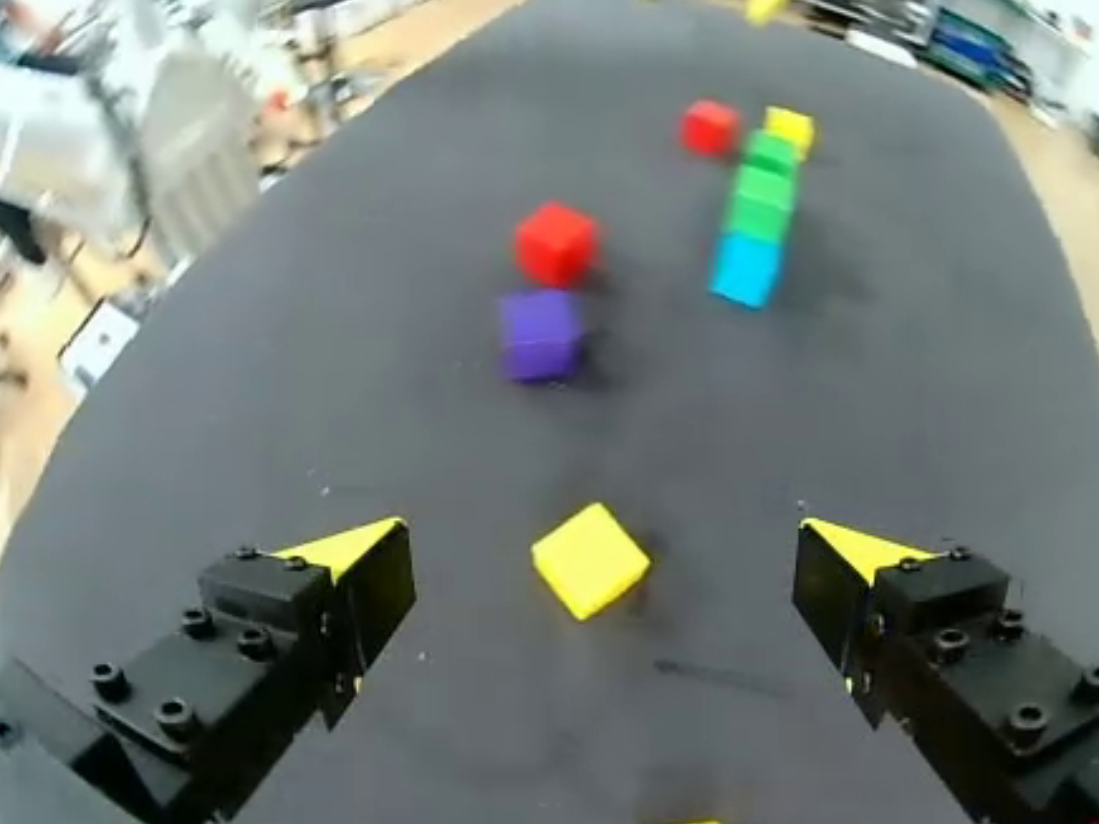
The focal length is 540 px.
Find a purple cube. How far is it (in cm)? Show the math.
Location: (541, 334)
Edge pixels: (540, 291), (545, 379)
Apparent span = √((545 - 540)² + (379 - 291)²) = 88 px
Actual span ≈ 4.1 cm
Depth = focal length × actual span / apparent span = 540 × 4.1 / 88 = 25.2 cm
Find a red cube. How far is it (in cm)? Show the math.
Location: (559, 233)
Edge pixels: (538, 278), (572, 210)
Apparent span = √((572 - 538)² + (278 - 210)²) = 76 px
Actual span ≈ 4.1 cm
Depth = focal length × actual span / apparent span = 540 × 4.1 / 76 = 29.1 cm
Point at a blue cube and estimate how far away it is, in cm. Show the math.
Location: (749, 264)
Edge pixels: (737, 301), (754, 237)
Apparent span = √((754 - 737)² + (301 - 237)²) = 66 px
Actual span ≈ 3.7 cm
Depth = focal length × actual span / apparent span = 540 × 3.7 / 66 = 30.3 cm
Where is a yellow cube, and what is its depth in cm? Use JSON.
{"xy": [587, 559], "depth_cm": 17.6}
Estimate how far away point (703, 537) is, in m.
0.215
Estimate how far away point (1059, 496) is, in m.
0.236
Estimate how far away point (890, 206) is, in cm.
38.6
